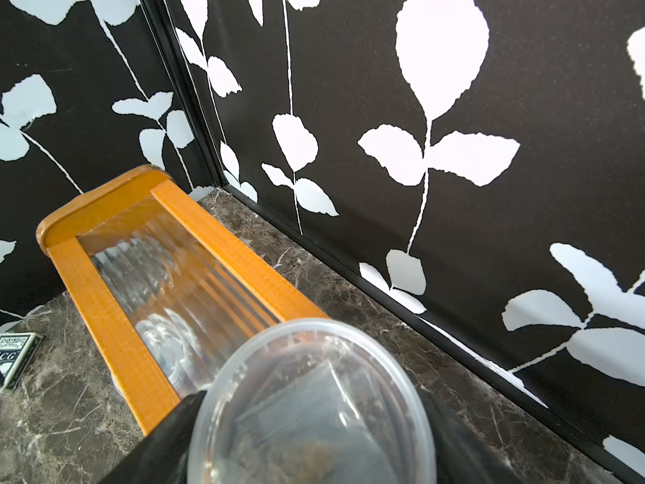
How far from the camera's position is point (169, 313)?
0.552 feet

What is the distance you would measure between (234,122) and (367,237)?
342 mm

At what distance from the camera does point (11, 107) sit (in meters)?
0.398

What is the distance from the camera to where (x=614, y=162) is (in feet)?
0.699

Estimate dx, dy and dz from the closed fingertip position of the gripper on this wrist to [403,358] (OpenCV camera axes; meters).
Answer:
(0.130, 0.117, 0.334)

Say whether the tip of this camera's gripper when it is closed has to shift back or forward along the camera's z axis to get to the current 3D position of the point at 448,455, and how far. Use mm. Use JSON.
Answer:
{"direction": "back", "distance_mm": 28}

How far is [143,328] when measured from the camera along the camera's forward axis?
6.42 inches

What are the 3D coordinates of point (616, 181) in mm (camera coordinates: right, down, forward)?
(221, -42, 219)

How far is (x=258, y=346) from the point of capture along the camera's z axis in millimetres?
87

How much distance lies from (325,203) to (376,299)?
18.8cm

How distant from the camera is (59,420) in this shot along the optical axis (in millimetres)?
381

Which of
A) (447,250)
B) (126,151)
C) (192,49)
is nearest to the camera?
(447,250)

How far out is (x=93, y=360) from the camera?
43.4cm

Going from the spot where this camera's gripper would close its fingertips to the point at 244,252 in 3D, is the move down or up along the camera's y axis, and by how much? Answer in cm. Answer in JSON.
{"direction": "up", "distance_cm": 4.5}

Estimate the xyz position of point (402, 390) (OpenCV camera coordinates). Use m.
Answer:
(0.024, 0.042, 0.082)

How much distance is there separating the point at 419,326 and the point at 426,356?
0.050 metres

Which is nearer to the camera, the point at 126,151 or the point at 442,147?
the point at 442,147

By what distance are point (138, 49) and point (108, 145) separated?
17.8 centimetres

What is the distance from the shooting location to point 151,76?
1.722 feet

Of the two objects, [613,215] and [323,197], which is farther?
[323,197]

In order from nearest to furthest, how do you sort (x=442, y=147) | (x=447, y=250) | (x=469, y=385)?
(x=442, y=147), (x=447, y=250), (x=469, y=385)

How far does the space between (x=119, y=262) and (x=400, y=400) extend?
0.689 ft

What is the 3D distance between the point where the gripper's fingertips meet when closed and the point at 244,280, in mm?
101

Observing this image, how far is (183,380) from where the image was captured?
14.3cm

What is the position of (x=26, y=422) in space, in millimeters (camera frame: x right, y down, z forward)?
(-451, 256, 379)

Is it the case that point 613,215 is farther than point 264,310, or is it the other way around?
point 613,215

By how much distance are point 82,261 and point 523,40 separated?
0.358m
